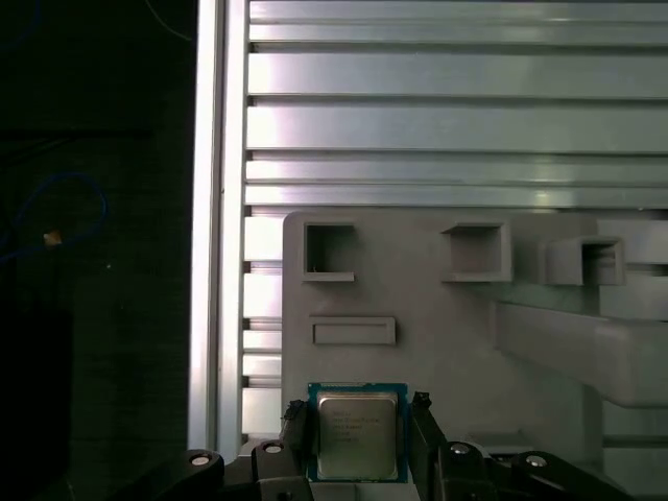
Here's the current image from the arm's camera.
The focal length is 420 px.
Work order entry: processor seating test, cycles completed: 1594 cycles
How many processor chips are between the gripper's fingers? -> Just one.
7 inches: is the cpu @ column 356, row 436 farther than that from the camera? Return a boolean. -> False
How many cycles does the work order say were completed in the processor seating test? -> 1594 cycles
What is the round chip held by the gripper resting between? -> The chip is square, not round; it's between the two black gripper fingers.
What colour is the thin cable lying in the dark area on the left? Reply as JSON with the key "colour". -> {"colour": "blue"}
